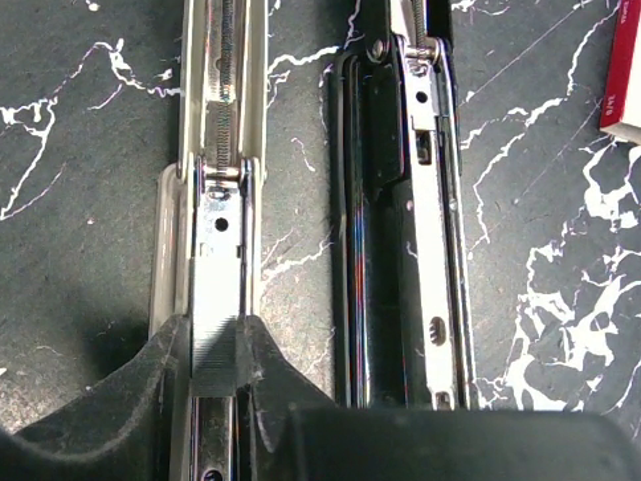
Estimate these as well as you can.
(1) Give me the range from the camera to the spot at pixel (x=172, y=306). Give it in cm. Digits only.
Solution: 16.8
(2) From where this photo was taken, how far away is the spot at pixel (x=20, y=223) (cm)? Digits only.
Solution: 16.5
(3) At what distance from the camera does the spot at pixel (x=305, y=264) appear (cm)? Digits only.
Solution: 19.3
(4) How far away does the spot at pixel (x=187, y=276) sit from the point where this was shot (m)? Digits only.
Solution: 0.155
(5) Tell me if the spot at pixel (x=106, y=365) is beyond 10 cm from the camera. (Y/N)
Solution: Y
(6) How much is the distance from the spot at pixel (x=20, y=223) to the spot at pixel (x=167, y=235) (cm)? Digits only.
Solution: 4.5
